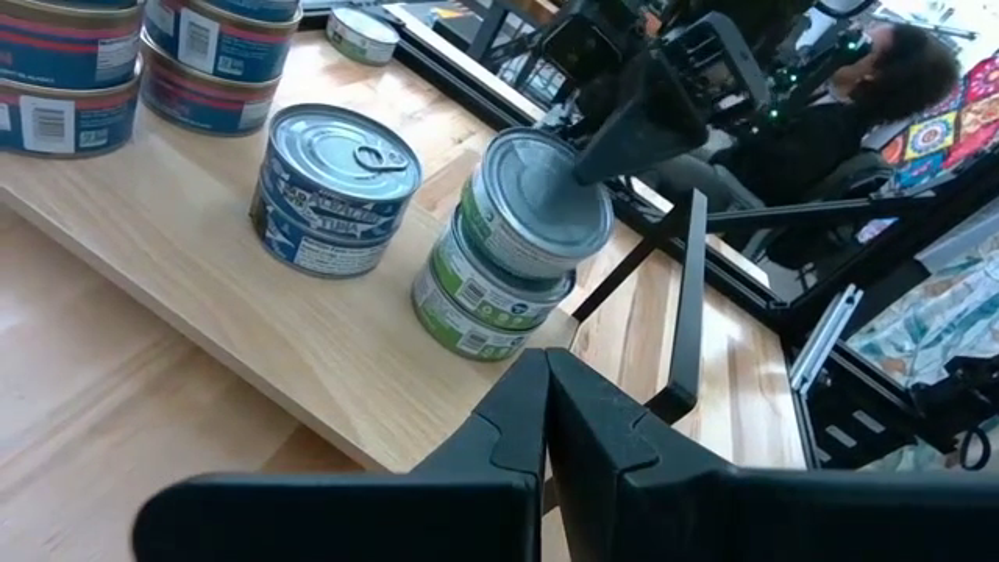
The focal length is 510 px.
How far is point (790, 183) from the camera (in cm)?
182.1
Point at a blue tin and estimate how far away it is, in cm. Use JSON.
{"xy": [60, 124], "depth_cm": 25.5}
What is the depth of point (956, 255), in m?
2.594
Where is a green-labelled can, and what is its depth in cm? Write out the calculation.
Position in the image: (511, 302)
Edges: (435, 245), (551, 310)
Apparent size = √((551 − 435)² + (310 − 245)²) = 133 px
True size ≈ 7.6 cm
Distance = focal length × true size ÷ apparent size = 510 × 7.6 ÷ 133 = 29.1 cm
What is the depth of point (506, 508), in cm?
3.4
